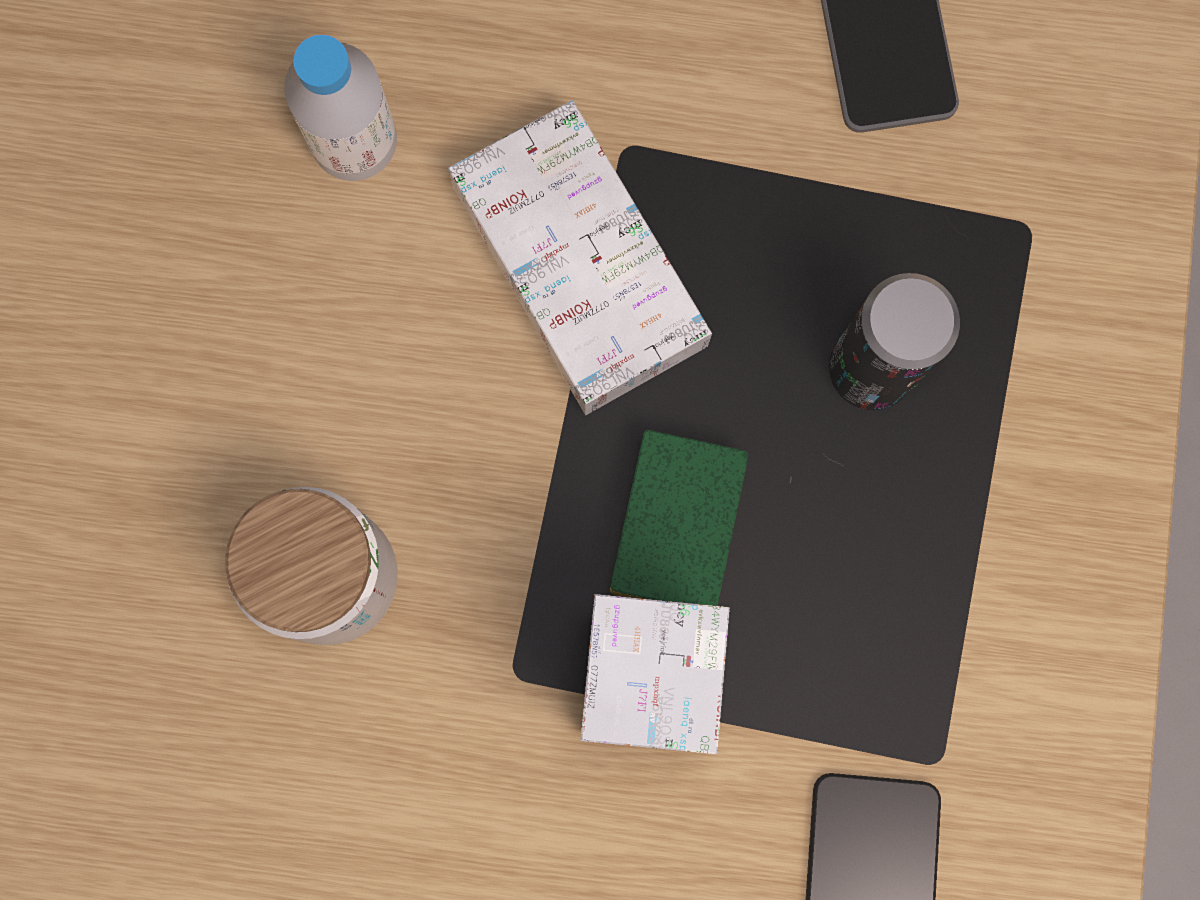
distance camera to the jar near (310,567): 0.895 m
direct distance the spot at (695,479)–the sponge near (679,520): 0.026 m
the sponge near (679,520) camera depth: 0.983 m
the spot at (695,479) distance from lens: 0.987 m
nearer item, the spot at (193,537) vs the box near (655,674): the box near (655,674)
